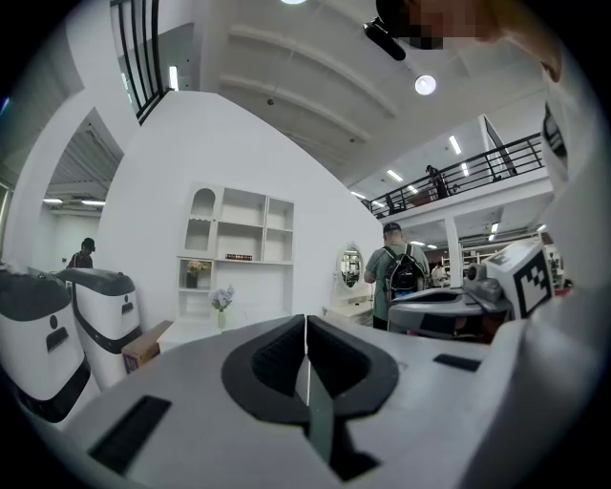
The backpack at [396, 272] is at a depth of 1.07 m.
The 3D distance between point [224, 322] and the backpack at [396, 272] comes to 1.40 m.
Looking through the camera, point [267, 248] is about 1.52 m away.
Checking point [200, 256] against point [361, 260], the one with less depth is point [200, 256].
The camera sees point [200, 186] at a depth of 1.05 m.
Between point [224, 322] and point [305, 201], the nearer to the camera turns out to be point [224, 322].
